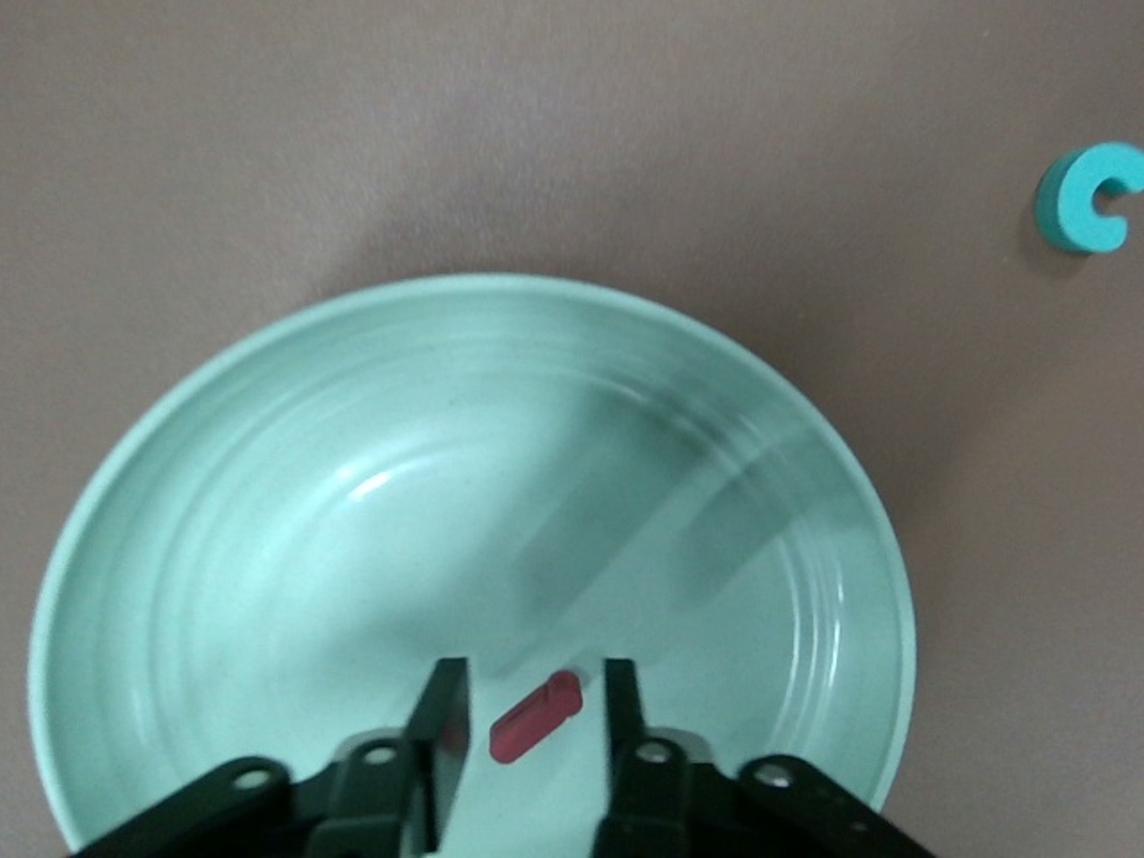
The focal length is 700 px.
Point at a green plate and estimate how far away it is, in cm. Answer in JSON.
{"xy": [533, 478], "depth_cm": 16.1}
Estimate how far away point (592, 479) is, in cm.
16.3
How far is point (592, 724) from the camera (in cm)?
17.7
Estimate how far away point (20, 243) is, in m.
0.150
